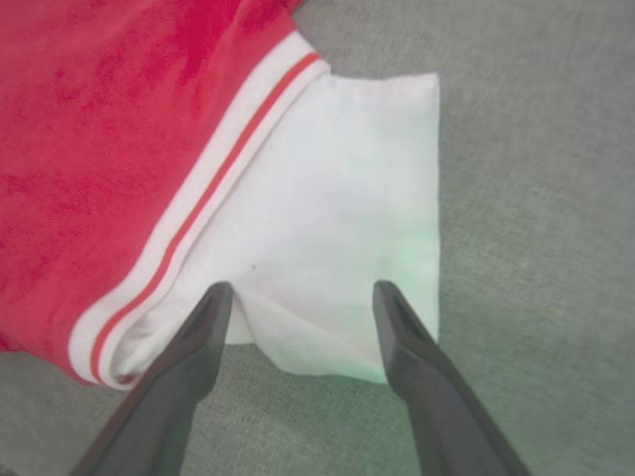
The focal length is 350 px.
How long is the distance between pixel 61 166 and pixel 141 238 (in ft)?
0.169

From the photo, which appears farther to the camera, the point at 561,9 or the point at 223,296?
the point at 561,9

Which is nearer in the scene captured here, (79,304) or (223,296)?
(223,296)

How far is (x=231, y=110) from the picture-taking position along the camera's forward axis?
0.136 m

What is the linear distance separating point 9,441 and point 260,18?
8.67 inches

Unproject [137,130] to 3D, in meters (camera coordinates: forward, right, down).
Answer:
(0.142, -0.076, -0.046)

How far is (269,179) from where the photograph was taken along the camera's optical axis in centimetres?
13.7

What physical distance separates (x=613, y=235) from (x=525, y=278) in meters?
0.038

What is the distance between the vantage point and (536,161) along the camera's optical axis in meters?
0.141

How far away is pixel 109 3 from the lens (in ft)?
0.490

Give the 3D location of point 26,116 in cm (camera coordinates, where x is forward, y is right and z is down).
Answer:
(14.6, -13.3, -5.6)

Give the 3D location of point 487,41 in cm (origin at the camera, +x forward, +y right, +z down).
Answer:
(14.9, 7.2, -8.3)

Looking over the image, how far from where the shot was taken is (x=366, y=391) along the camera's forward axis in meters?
0.135

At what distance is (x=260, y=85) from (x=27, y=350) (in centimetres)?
14.9

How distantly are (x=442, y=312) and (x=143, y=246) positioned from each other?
0.119m

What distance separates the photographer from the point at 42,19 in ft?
0.494

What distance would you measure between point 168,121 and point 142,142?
1.4cm

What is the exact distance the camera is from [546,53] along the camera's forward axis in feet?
0.485

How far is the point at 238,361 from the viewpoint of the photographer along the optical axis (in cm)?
14.1

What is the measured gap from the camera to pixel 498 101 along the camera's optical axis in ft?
0.475
